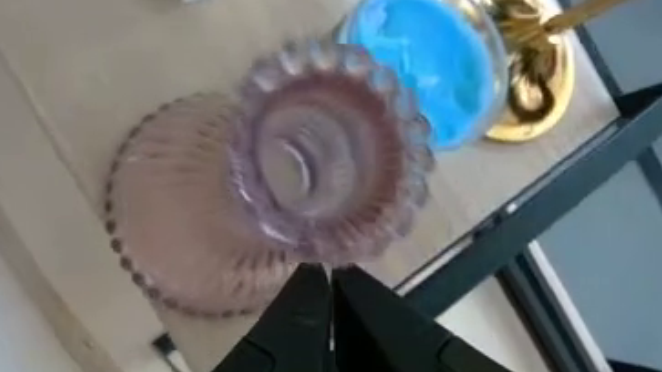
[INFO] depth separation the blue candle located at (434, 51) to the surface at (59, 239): 11.5 cm
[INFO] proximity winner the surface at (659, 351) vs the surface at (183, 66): the surface at (183, 66)
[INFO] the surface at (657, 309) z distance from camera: 162.5 cm
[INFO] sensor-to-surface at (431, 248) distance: 21.1 cm
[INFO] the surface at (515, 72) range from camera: 22.3 cm
